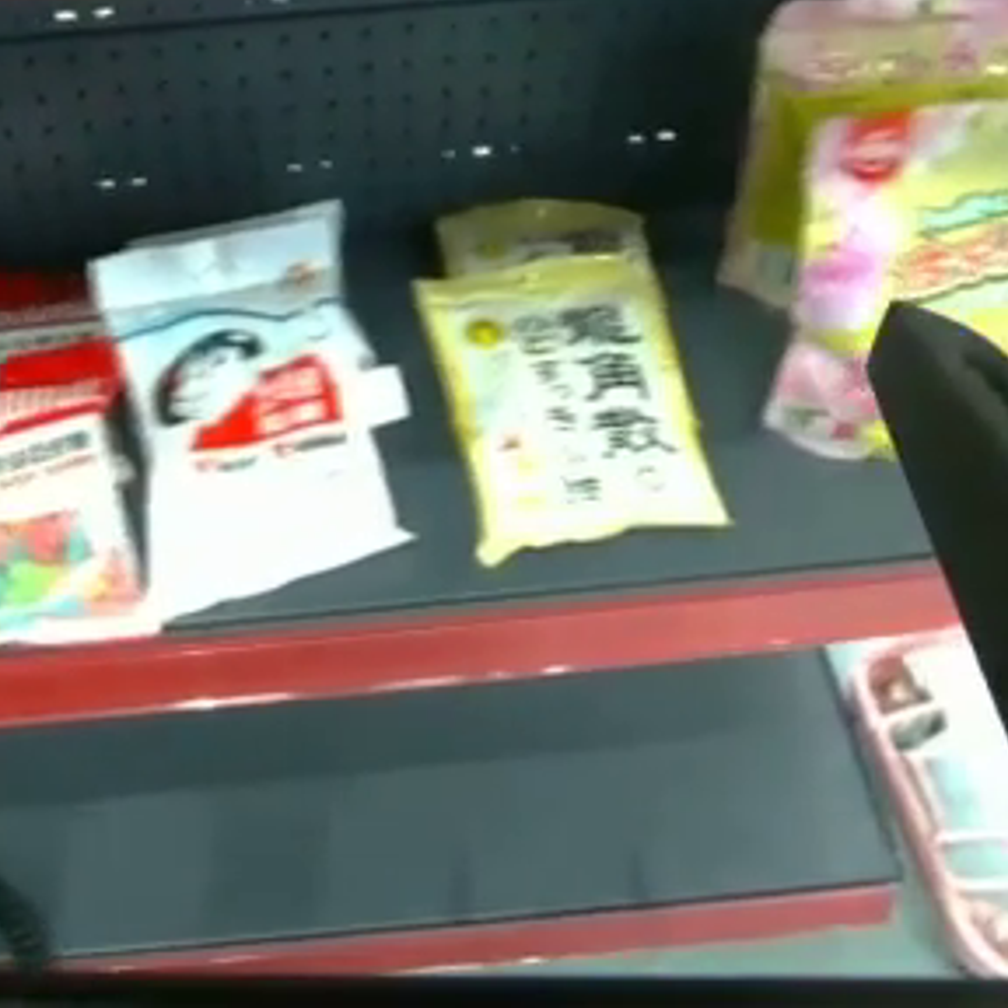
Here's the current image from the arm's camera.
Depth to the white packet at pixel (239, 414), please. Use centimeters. Its depth is about 62.9 cm.
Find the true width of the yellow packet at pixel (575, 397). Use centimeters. Roughly 13.4 cm.
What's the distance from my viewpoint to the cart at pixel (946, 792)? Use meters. 0.958 m.
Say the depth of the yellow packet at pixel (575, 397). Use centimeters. Close to 65.1 cm.
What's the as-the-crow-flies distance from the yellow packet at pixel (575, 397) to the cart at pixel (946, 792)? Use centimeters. Somewhere around 58.2 cm.
